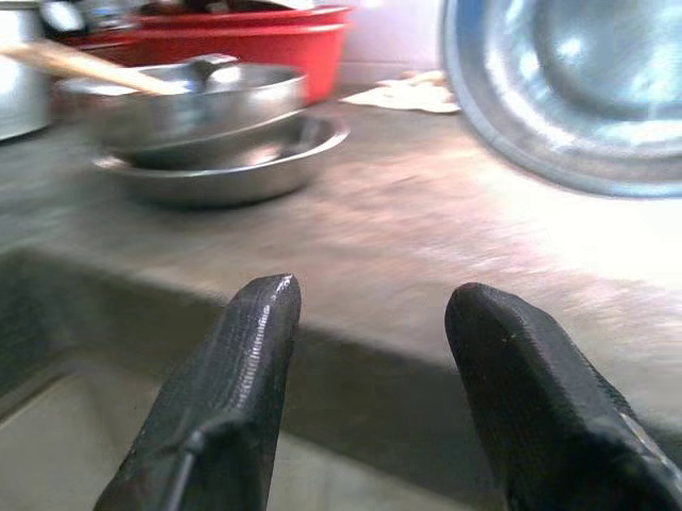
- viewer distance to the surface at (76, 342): 26.0 cm
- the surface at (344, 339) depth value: 16.3 cm
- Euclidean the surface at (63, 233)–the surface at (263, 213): 11.2 cm
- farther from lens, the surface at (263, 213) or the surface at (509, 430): the surface at (263, 213)
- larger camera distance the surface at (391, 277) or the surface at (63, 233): the surface at (63, 233)
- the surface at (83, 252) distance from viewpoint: 22.2 cm
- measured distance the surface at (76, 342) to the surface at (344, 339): 18.9 cm
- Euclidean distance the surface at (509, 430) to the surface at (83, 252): 22.4 cm
